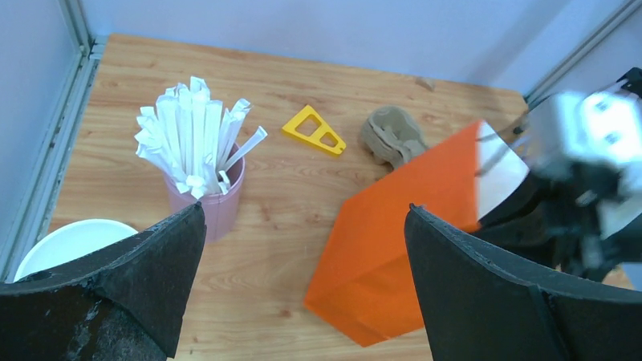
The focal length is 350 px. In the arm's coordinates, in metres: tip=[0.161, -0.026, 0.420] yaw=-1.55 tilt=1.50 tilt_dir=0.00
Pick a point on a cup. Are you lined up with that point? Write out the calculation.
Cup: pixel (220, 204)
Where the gripper would land if lowered straight down: (233, 349)
Gap right in the picture ~ -0.046 m
Gap up in the picture ~ 0.151 m
Picture right, in the arm's axes = (cos(yaw), sin(yaw)) = (cos(-1.55), sin(-1.55)) = (0.021, -1.000)
Picture up, in the arm's axes = (-sin(yaw), cos(yaw)) = (1.000, 0.021)
Move = gap right * picture right + gap up * picture up = -0.046 * (0.021, -1.000) + 0.151 * (1.000, 0.021) = (0.150, 0.049) m
New position = tip + move = (0.161, -0.026) + (0.150, 0.049) = (0.311, 0.023) m
Length of the move = sqrt(0.150**2 + 0.049**2) = 0.158 m
Lined up (within 0.02 m)? 0.158 >= 0.02, so no
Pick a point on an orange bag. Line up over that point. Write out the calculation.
Orange bag: pixel (362, 297)
Where the gripper would land if lowered straight down: (233, 349)
Gap right in the picture ~ 0.139 m
Gap up in the picture ~ 0.045 m
Picture right, in the arm's axes = (cos(yaw), sin(yaw)) = (cos(-1.55), sin(-1.55)) = (0.021, -1.000)
Picture up, in the arm's axes = (-sin(yaw), cos(yaw)) = (1.000, 0.021)
Move = gap right * picture right + gap up * picture up = 0.139 * (0.021, -1.000) + 0.045 * (1.000, 0.021) = (0.048, -0.138) m
New position = tip + move = (0.161, -0.026) + (0.048, -0.138) = (0.209, -0.164) m
Length of the move = sqrt(0.048**2 + (-0.138)**2) = 0.146 m
Lined up already (within 0.02 m)? 0.146 >= 0.02, so no
